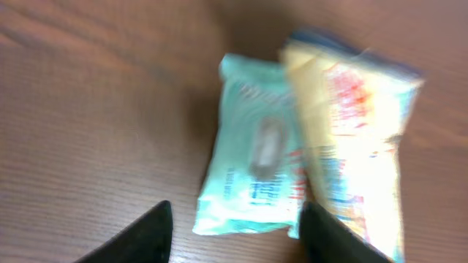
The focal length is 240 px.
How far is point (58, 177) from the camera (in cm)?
16.3
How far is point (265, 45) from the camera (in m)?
0.199
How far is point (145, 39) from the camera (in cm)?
18.0
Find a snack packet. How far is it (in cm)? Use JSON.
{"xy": [252, 196], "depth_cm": 15.8}
